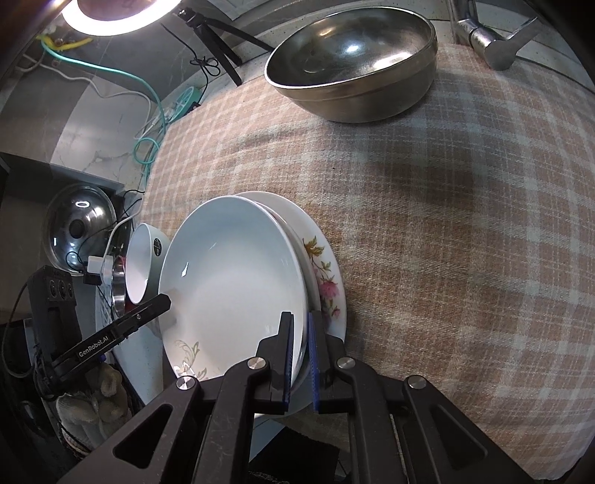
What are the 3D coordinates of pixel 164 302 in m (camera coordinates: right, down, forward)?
(-0.136, 0.044, 0.202)

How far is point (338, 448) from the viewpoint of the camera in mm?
151

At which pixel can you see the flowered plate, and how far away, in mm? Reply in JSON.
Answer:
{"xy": [327, 272], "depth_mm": 148}

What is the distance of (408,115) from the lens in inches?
5.97

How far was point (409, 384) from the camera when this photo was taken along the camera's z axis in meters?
0.065

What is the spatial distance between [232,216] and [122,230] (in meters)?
0.596

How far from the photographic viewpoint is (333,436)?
0.155 metres

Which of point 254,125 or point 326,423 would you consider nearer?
point 326,423

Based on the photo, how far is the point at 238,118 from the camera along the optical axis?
0.267 meters

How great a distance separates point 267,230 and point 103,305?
0.763 metres

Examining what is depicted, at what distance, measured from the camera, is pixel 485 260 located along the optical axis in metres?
0.118

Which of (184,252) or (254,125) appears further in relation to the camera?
(254,125)

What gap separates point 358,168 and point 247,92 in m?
0.242

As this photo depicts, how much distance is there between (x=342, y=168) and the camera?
0.178 meters

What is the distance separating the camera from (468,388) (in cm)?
11.0

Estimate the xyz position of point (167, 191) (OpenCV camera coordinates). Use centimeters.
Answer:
(-23.1, -11.7, 34.3)

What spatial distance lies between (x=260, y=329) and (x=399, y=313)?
102 mm

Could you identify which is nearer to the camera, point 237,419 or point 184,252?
point 237,419

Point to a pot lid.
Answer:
(80, 226)
